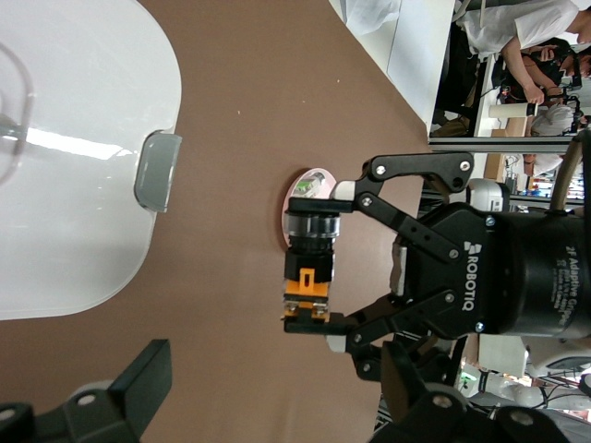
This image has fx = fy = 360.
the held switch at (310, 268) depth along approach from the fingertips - 42 millimeters
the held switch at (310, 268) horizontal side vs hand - right
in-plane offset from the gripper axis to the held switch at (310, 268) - right: 17 millimeters, then up: 35 millimeters
